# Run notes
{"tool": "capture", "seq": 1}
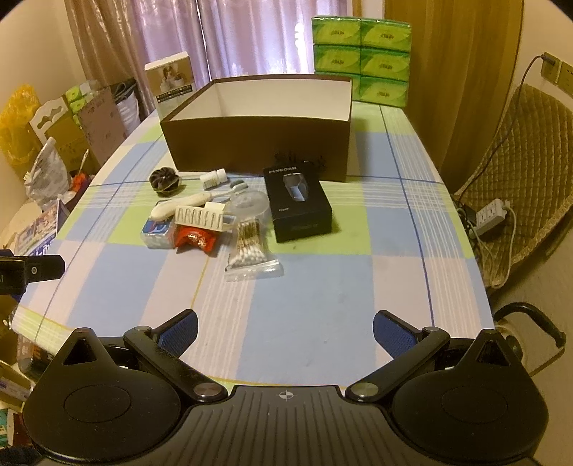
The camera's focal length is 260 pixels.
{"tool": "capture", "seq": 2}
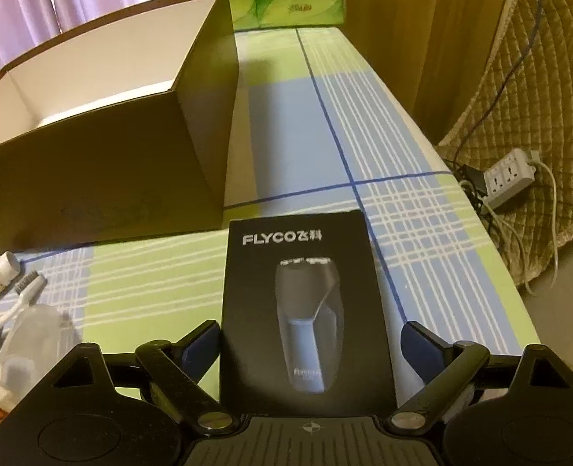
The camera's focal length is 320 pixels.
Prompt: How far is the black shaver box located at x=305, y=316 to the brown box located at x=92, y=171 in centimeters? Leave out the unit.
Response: 15.7

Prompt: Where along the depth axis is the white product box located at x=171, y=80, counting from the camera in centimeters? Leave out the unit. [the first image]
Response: 60.7

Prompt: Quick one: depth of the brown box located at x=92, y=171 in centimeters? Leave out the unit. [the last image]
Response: 17.9

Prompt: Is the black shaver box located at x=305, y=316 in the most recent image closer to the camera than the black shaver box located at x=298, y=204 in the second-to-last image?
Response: Yep

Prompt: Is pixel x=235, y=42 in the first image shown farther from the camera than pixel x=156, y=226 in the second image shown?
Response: Yep

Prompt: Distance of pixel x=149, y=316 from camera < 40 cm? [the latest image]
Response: Yep

